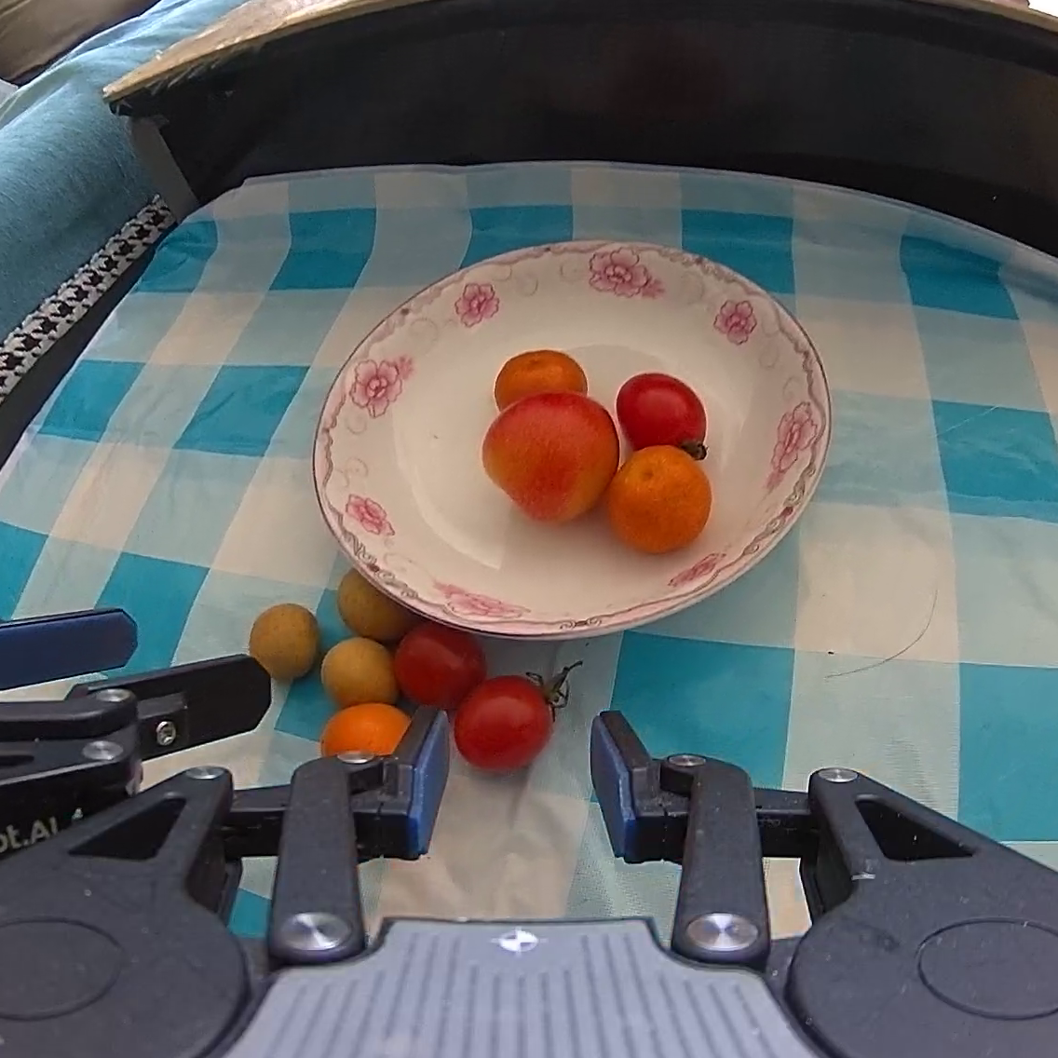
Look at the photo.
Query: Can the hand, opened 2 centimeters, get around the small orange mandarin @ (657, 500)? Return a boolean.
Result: False
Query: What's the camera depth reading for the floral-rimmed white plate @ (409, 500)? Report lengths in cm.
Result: Roughly 25.4 centimeters.
